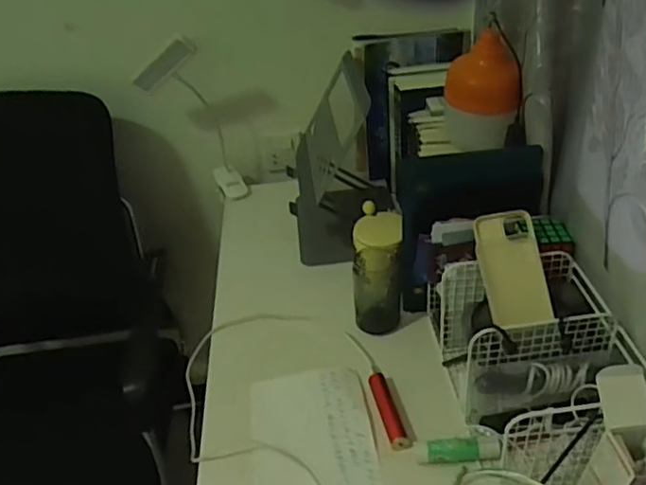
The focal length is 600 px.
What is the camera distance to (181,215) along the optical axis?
139.6cm

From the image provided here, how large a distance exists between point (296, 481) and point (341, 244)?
1.548 ft

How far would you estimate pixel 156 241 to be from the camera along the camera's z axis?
1.39 m

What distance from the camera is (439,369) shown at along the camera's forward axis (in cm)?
83.1

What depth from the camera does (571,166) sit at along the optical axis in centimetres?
76.1

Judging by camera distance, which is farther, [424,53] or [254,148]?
[254,148]

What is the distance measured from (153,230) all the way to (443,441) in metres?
0.89

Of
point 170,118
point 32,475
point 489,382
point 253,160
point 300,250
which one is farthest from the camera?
point 32,475

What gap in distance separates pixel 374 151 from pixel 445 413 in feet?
2.08

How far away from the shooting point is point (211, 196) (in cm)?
139.5

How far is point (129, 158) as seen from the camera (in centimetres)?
127.6

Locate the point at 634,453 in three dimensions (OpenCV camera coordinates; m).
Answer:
(0.275, 0.186, 0.519)

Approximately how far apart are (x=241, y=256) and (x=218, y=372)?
0.29 m

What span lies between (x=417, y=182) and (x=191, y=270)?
0.80m

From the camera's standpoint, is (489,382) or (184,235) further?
(184,235)

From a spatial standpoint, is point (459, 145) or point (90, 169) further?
point (90, 169)

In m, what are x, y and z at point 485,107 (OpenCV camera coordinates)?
(0.235, -0.194, 0.860)

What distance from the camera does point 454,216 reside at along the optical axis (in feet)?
2.71

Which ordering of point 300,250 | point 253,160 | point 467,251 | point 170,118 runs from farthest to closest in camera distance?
point 253,160 > point 170,118 > point 300,250 > point 467,251

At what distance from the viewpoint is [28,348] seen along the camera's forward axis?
161.9cm

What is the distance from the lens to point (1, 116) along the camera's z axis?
139.4 centimetres

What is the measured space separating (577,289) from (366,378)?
0.30 metres

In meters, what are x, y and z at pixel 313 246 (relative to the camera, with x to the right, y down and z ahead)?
(-0.017, 0.008, 1.101)
